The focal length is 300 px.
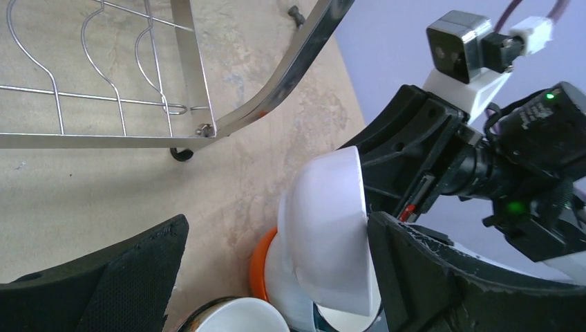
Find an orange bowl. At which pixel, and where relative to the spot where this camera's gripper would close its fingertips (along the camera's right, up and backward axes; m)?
(261, 260), offset (-0.028, -0.066, -0.146)

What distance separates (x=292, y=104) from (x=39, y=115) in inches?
12.70

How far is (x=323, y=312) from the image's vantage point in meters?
0.26

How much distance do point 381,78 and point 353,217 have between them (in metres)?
0.56

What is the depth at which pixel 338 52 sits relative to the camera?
0.65 metres

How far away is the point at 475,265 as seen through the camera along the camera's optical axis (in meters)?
0.08

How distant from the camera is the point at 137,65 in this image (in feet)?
0.96

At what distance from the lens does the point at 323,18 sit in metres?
0.18

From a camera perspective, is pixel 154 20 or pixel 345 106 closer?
pixel 154 20

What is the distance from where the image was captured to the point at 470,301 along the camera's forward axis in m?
0.07

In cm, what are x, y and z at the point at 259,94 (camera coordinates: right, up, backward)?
(-2.8, 5.5, -21.9)

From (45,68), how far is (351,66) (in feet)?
1.86

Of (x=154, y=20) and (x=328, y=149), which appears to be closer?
(x=154, y=20)

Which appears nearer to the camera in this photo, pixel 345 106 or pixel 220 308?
pixel 220 308

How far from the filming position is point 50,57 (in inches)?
9.34

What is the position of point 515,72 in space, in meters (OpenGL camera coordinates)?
(0.387, 0.170, -0.520)

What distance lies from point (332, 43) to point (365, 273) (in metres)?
0.58

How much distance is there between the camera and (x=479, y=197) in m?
0.25
